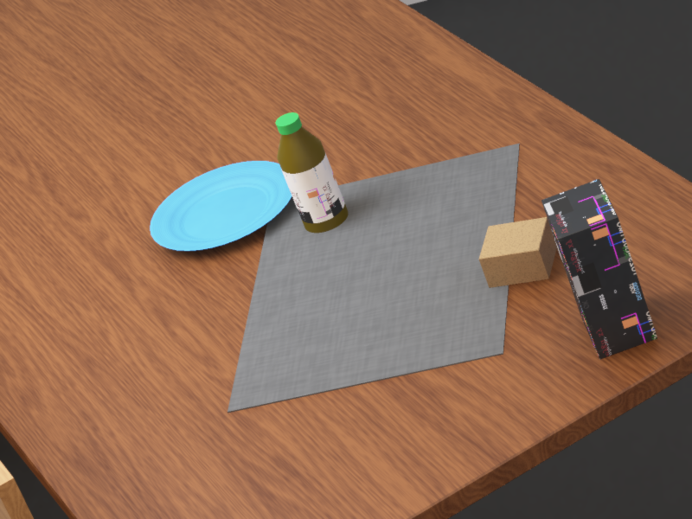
I'd like to know the width of the bottle at x=309, y=176. Answer in feet. Format: JSON
Answer:
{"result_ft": 0.2}
What is the true length of the bottle at x=309, y=176, not its size in pixels (feet)? Format: JSON
Answer:
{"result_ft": 0.5}
what depth is the box at x=518, y=253 at
Answer in feet. Format: JSON
Answer:
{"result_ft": 10.4}
Based on this photo, what's the distance between the bottle at x=309, y=176 and the box at x=518, y=253 (feet)? Format: JSON
Answer:
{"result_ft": 1.1}
